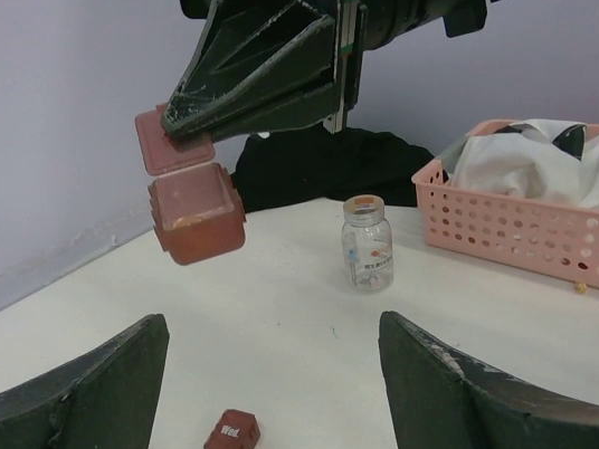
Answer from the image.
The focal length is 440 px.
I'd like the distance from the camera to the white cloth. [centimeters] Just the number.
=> 41.3
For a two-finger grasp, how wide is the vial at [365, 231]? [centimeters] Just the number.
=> 4.8
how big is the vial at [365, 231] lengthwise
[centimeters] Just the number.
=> 9.7
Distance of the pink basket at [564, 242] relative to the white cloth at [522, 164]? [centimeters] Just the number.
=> 8.3
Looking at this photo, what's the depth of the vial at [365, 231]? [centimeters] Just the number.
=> 42.2
